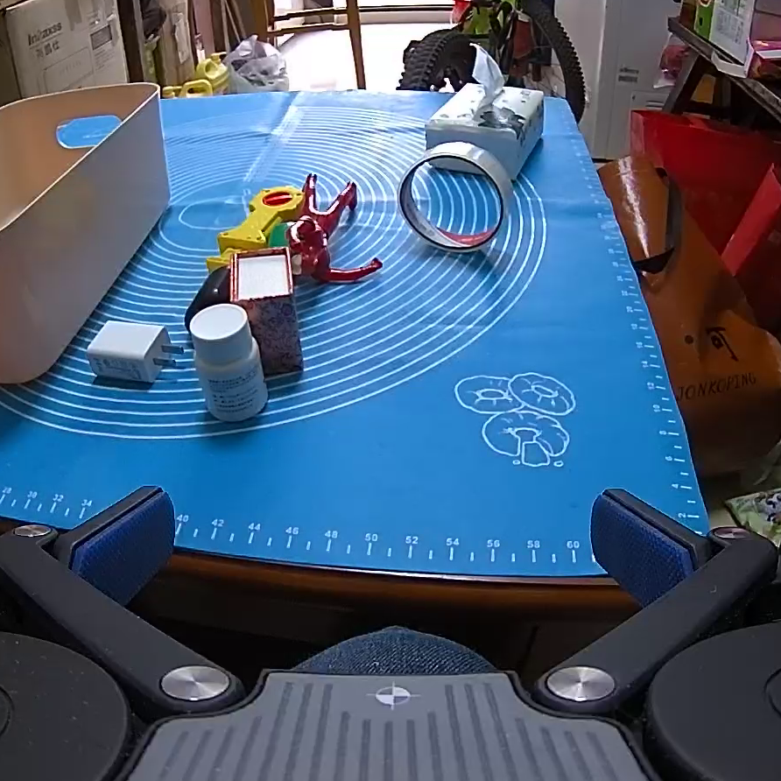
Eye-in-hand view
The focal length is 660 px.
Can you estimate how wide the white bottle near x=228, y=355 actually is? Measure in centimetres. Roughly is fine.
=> Measured across, the white bottle near x=228, y=355 comes to 4 centimetres.
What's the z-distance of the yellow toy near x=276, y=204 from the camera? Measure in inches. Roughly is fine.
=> The camera sees the yellow toy near x=276, y=204 at a depth of 21 inches.
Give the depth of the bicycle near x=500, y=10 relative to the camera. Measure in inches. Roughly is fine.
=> The camera sees the bicycle near x=500, y=10 at a depth of 45 inches.
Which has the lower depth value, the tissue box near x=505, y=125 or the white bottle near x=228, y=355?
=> Between the tissue box near x=505, y=125 and the white bottle near x=228, y=355, the one closer to the camera is the white bottle.
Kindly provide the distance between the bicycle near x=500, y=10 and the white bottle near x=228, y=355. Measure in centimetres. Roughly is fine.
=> The bicycle near x=500, y=10 and the white bottle near x=228, y=355 sit about 108 centimetres from each other.
